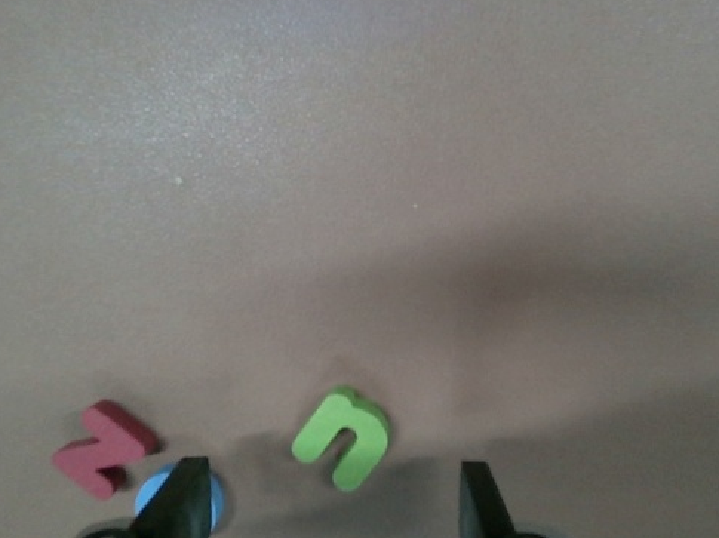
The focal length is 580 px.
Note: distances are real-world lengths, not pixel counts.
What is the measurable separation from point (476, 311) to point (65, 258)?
0.124 m

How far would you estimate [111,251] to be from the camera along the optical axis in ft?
0.569

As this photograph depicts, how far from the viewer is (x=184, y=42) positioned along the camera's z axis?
0.164 meters

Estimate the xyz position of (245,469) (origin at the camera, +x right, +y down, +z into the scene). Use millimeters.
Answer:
(-35, 62, 179)

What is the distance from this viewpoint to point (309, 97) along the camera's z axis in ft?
0.532

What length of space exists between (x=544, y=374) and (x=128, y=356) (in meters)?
0.126

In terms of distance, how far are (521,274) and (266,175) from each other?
0.078 metres

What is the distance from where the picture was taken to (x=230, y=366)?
17.5 cm

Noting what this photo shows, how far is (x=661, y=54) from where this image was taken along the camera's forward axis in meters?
0.151

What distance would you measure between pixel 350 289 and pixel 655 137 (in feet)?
0.311

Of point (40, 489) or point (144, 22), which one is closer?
point (144, 22)

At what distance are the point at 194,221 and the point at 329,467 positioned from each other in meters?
0.085

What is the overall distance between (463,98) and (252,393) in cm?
10.6

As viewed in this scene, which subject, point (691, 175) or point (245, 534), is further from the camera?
point (245, 534)

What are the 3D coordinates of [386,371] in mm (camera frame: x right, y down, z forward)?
(8, 30, 170)

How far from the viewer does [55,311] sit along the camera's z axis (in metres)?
0.178

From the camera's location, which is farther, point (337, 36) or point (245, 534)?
point (245, 534)

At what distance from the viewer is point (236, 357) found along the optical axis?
0.174 metres

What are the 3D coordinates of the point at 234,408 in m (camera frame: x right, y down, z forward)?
(-0.038, 0.043, 0.176)

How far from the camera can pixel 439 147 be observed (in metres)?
0.160

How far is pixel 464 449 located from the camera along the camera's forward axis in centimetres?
17.1
